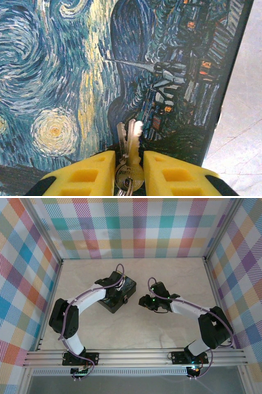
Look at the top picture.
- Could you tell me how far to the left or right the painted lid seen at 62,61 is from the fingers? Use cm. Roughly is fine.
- left 4 cm
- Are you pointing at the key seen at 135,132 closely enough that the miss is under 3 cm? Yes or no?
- yes
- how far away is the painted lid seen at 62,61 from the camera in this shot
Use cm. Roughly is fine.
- 10 cm
